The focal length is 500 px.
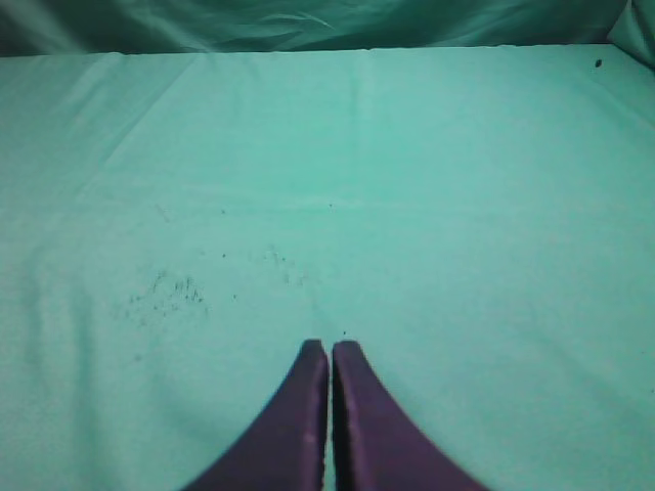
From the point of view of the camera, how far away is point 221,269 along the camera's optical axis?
33.8 cm

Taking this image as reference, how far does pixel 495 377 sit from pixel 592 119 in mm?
312

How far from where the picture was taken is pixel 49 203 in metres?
0.419

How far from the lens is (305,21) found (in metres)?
0.672

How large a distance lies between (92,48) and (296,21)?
312 millimetres

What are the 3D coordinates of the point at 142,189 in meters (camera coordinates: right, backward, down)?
(-0.157, -0.425, -0.032)

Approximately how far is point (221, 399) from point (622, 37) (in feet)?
1.952

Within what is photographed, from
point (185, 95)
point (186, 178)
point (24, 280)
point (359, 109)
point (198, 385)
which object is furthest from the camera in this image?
point (185, 95)

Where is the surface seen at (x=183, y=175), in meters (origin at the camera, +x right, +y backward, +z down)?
(-0.127, -0.437, -0.045)

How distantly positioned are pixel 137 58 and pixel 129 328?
0.499m

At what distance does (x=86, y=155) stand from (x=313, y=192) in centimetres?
23.4

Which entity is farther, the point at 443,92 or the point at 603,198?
the point at 443,92

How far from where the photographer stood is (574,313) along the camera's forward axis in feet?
0.945

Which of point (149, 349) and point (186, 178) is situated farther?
point (186, 178)

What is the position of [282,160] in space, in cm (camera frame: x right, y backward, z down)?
(-4.2, -44.5, -6.0)

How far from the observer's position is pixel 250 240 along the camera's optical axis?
36.0 cm

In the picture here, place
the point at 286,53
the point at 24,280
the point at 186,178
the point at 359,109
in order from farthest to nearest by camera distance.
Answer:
the point at 286,53 > the point at 359,109 > the point at 186,178 > the point at 24,280

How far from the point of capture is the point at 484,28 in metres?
0.638

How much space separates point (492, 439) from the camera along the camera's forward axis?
0.234 meters

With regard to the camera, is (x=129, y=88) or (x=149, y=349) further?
(x=129, y=88)

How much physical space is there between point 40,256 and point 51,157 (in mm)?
159

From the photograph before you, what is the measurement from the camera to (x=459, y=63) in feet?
1.920

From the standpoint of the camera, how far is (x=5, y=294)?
33.5 cm
